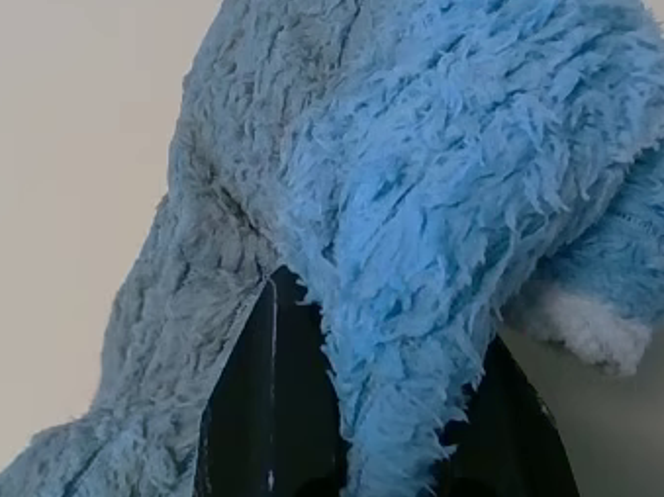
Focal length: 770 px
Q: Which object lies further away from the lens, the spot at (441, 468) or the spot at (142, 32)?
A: the spot at (142, 32)
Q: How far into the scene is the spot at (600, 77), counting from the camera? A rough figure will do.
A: 0.09 m
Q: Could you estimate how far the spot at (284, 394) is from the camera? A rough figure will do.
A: 0.08 m
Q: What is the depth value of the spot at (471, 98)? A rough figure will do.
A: 0.09 m
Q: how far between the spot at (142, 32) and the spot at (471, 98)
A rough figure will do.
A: 0.15 m
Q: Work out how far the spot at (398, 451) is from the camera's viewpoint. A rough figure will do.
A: 0.08 m
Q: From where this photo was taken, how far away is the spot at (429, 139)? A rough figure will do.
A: 0.08 m
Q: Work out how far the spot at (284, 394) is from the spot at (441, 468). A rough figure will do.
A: 0.02 m
